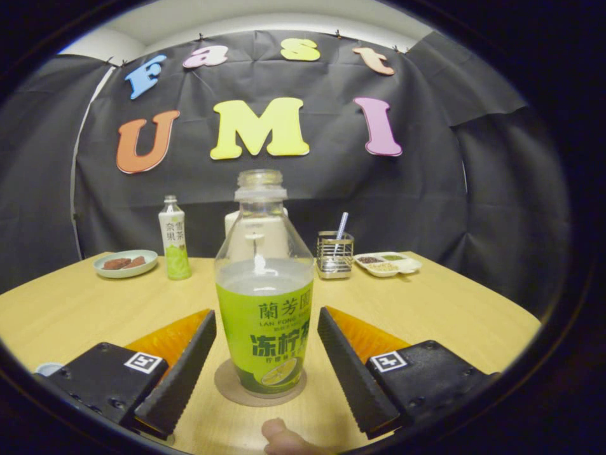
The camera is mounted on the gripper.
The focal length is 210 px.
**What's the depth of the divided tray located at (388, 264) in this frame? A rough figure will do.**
approximately 50cm

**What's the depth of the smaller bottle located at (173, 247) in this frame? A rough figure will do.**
approximately 40cm

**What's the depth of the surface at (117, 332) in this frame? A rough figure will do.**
approximately 16cm

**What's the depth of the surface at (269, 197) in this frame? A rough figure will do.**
approximately 12cm

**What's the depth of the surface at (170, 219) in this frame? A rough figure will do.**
approximately 39cm

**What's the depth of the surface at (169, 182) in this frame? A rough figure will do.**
approximately 61cm

